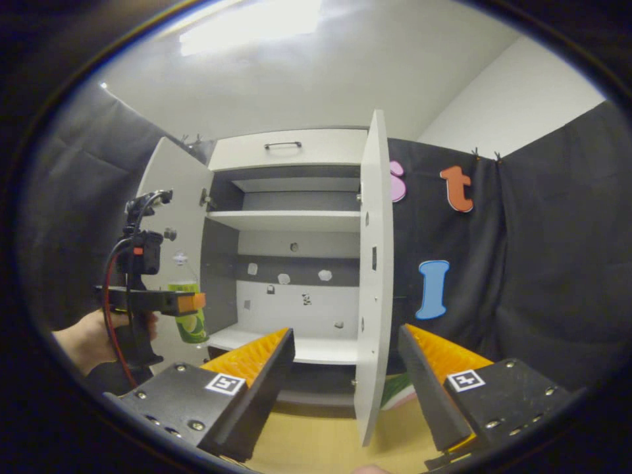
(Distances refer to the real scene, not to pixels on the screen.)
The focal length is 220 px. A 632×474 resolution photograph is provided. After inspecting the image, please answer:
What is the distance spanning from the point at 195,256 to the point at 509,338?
1431 mm

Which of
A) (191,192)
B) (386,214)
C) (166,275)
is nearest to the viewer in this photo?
(386,214)

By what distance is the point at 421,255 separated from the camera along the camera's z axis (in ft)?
2.774

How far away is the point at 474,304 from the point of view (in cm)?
78.0

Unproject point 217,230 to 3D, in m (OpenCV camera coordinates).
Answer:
(-0.341, -0.026, 0.671)

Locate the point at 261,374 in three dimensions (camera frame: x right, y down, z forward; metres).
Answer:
(-0.031, 0.078, 0.083)

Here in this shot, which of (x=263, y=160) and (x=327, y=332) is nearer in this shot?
(x=263, y=160)

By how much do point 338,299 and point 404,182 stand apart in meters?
0.661

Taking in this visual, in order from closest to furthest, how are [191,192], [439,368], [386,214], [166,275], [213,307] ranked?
[439,368]
[386,214]
[166,275]
[191,192]
[213,307]

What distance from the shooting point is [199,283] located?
1.776 feet

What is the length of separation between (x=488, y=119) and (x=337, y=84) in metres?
1.431

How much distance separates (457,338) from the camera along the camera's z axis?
2.529 feet

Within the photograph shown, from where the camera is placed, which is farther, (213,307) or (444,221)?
(444,221)

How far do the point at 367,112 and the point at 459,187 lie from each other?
65.74 inches

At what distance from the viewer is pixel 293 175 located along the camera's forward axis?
25.66 inches

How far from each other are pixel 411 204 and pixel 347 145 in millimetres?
471

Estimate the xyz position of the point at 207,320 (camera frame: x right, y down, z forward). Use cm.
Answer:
(-36.1, 29.7, 56.4)

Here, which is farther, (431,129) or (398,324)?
(431,129)

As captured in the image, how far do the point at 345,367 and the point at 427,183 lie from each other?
1.018 metres

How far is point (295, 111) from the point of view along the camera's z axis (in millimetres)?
1957

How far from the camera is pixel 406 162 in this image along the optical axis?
0.908 metres

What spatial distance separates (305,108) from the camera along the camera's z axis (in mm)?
1918

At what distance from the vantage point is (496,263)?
80.6 cm
